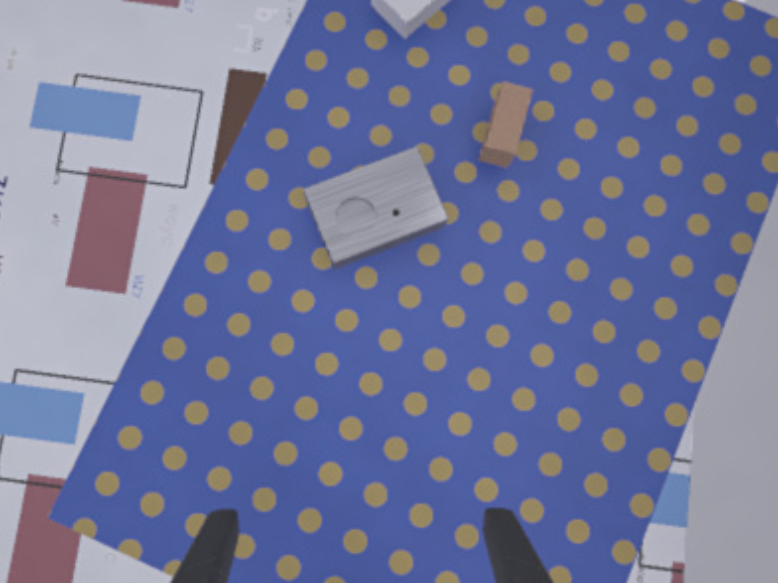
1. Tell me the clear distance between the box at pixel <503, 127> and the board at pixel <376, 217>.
4 centimeters
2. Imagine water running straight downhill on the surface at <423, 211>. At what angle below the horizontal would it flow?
0 degrees
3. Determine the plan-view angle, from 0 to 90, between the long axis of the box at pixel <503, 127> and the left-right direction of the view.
74 degrees
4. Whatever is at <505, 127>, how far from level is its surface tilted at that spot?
1 degree
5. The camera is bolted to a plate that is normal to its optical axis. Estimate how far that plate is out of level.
13 degrees
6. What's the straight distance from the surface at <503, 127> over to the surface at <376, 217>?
11 centimeters
